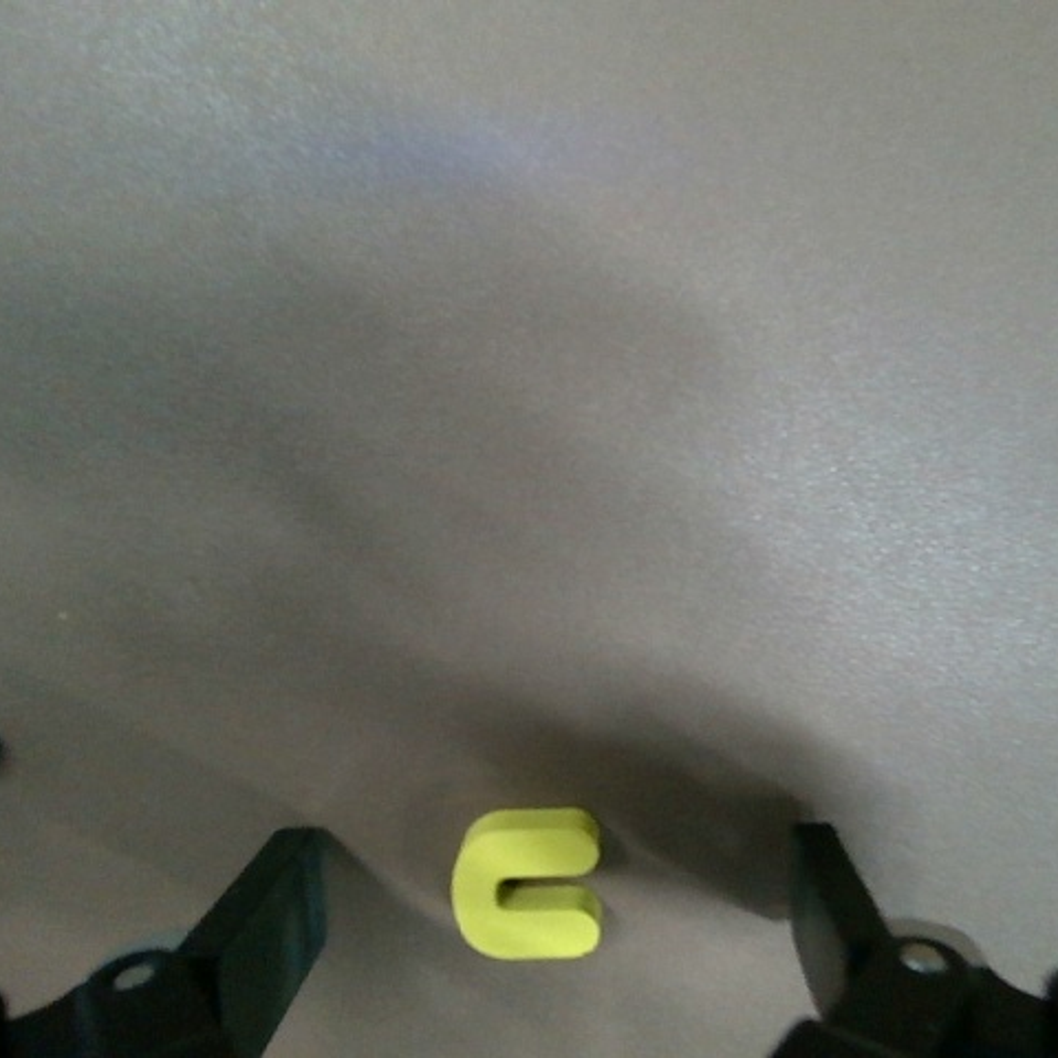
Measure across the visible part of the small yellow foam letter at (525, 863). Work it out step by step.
Physical span ~ 2.4 cm
Edges: (524, 809), (528, 957)
Span in the image = sqrt((528 - 524)**2 + (957 - 809)**2) = 148 px
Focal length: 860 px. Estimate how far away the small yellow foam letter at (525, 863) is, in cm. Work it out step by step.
Depth = focal length * physical span / span in the image = 860 * 2.4 / 148 = 13.9 cm
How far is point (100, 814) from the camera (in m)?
0.143
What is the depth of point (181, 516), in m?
0.136
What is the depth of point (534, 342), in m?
0.135
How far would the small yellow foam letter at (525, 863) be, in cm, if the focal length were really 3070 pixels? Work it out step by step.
Depth = focal length * physical span / span in the image = 3070 * 2.4 / 148 = 49.8 cm
